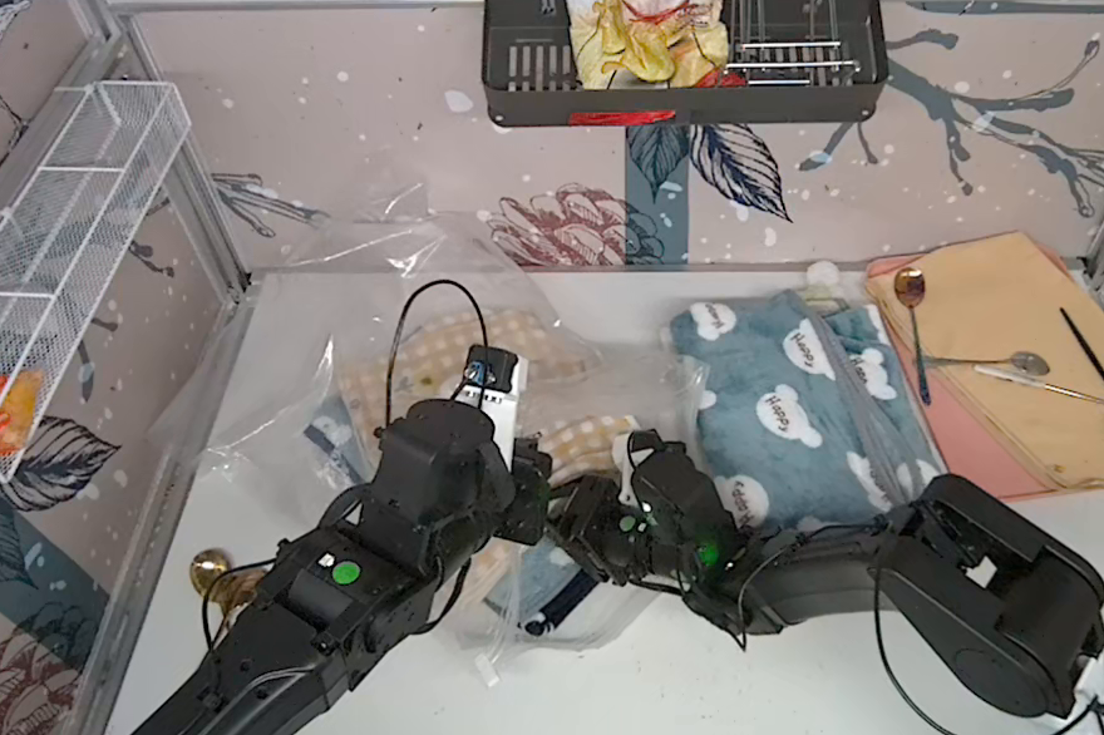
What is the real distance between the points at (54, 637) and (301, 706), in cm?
56.0
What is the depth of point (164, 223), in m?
1.134
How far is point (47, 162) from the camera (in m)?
0.834
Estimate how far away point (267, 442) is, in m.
1.048
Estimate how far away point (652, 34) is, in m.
0.868
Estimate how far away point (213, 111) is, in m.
1.088
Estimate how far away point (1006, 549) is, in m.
0.563
